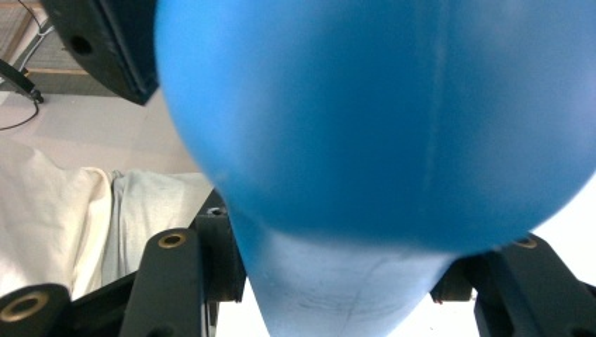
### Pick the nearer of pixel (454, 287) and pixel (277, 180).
pixel (277, 180)

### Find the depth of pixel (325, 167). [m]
approx. 0.042 metres

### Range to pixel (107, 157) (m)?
approx. 1.103 metres

